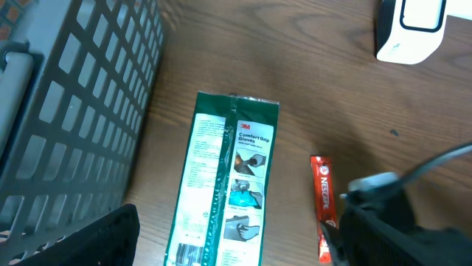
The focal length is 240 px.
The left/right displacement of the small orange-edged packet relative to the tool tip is 5.3 inches to the right.
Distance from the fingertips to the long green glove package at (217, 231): 10.6 inches.
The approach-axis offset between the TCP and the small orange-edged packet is 8.2 inches.
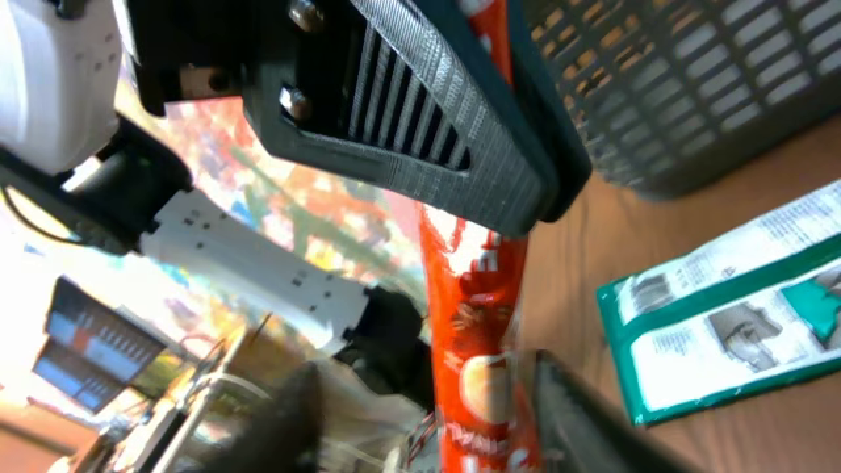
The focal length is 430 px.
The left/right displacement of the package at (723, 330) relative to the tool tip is 8.5 inches to the right.
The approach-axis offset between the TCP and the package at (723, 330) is 6.9 inches.
